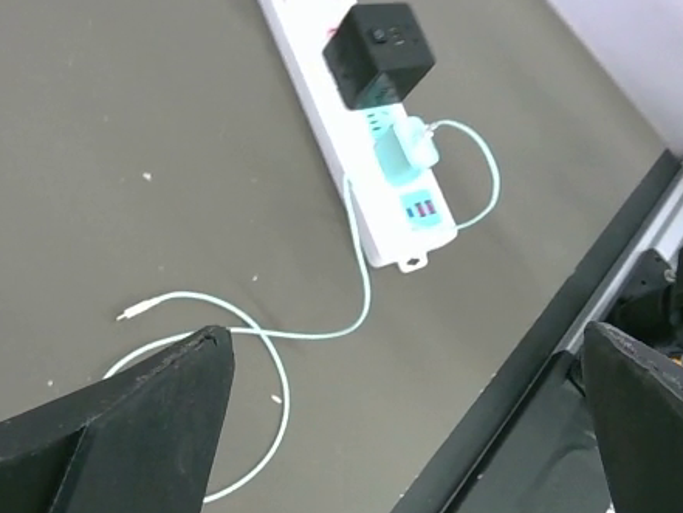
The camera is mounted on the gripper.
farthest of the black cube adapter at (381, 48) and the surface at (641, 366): the black cube adapter at (381, 48)
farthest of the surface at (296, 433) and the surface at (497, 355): the surface at (497, 355)
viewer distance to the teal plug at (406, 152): 47.7 centimetres
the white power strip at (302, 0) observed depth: 50.8 centimetres
